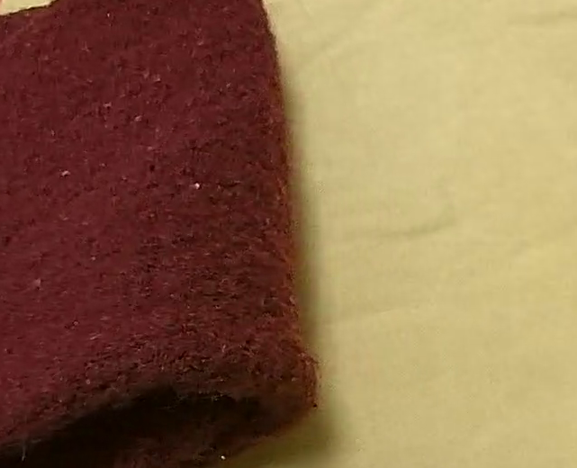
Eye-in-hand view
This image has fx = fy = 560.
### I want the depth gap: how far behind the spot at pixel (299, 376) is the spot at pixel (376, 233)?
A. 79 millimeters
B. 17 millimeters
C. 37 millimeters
C. 37 millimeters

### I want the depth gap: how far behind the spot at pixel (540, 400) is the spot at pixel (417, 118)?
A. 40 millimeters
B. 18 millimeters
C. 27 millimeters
A. 40 millimeters

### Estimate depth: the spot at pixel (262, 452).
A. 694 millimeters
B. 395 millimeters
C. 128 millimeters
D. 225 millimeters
C. 128 millimeters

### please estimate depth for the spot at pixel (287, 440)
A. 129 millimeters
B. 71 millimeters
A. 129 millimeters

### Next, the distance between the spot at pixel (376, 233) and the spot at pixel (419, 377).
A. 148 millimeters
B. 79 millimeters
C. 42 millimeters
C. 42 millimeters

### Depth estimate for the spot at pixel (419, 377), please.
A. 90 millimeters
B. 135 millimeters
B. 135 millimeters

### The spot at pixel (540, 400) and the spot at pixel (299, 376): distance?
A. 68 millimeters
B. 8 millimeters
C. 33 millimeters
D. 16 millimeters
A. 68 millimeters

